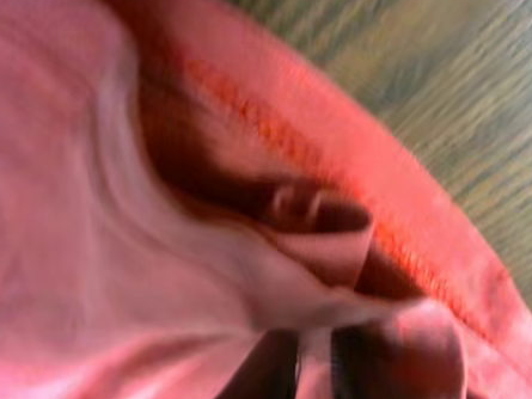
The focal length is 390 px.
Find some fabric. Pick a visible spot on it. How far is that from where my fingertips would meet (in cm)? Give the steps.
Where the fingertips would meet: pixel (311, 339), depth ≈ 9.5 cm
Fabric: pixel (197, 228), depth ≈ 8.8 cm
Forward = object depth − fingertip depth = 8.8 − 9.5 = -0.7 cm
Right of the fingertips ≈ -2.6 cm
Down from the fingertips ≈ -2.8 cm
Distance = √(forward² + right² + down²) = √((-0.7)² + (-2.6)² + (-2.8)²) = 3.9 cm
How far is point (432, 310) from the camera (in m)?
0.09
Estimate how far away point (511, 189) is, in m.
0.07
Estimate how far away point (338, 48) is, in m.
0.07
